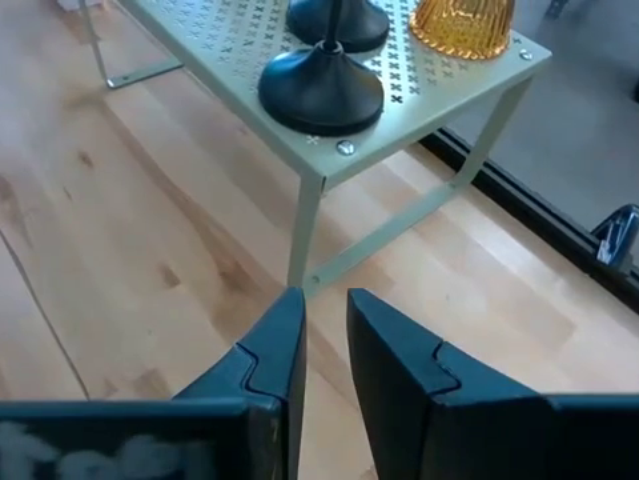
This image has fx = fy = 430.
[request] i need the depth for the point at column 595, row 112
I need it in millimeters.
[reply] 2105
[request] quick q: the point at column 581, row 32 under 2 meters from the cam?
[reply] No.
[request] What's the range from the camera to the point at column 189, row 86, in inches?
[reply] 17.5
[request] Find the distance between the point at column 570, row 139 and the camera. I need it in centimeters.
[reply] 195.3
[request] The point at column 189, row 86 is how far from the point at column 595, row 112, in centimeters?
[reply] 223.8
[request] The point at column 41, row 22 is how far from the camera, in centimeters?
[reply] 47.6
